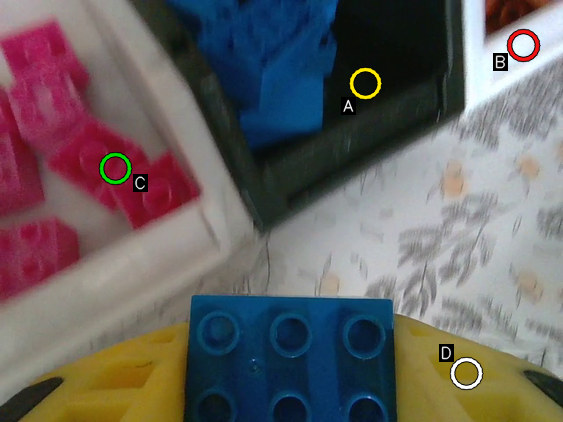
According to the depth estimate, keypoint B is 0.17m from the camera.
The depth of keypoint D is 0.07m.
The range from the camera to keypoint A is 0.20m.
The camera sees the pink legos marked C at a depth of 0.16m.
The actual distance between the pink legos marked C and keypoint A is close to 0.15m.
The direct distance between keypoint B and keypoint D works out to 0.18m.
